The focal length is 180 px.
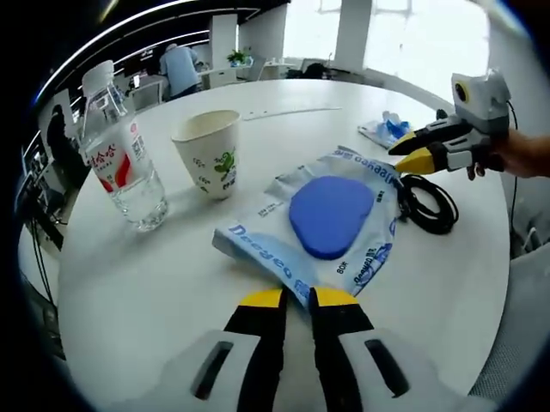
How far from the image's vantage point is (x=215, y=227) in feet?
0.540

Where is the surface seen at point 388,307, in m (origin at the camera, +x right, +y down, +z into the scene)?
(0.080, 0.079, 0.120)

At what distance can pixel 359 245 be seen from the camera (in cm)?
15.5

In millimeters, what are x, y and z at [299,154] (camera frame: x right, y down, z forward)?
(11, -84, 258)

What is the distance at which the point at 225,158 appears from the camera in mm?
154

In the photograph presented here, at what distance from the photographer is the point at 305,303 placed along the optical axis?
0.382 feet

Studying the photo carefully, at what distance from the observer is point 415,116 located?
1.971 ft

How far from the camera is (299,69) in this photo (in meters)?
2.472

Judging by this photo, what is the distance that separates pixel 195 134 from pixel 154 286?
15.6cm

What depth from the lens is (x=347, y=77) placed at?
77.87 inches

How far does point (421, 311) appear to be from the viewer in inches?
4.49

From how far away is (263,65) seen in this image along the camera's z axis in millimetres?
1465

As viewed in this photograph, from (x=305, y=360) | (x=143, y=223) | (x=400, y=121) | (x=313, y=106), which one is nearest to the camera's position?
(x=305, y=360)

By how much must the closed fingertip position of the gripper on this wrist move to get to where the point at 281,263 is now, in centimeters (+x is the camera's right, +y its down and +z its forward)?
(-0.5, -1.3, 0.6)

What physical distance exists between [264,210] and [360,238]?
3.67 inches

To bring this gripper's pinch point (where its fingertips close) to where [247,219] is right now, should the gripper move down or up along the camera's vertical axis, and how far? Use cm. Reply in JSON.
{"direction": "up", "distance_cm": 4.4}

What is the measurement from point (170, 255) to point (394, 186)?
261 mm

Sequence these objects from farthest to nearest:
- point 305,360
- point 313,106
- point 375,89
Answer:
1. point 375,89
2. point 313,106
3. point 305,360

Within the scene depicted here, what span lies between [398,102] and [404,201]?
96.1 cm

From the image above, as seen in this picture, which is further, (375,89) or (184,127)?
(375,89)

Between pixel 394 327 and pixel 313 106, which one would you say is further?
pixel 313 106

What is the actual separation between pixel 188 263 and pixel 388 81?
2857mm

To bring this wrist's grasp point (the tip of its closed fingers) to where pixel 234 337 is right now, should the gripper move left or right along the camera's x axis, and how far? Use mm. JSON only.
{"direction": "left", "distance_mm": 20}

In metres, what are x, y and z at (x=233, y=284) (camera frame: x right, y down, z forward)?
(-0.046, 0.057, 0.130)

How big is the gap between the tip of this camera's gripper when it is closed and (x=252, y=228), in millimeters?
55

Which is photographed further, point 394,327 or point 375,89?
point 375,89

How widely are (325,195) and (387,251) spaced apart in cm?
8.4
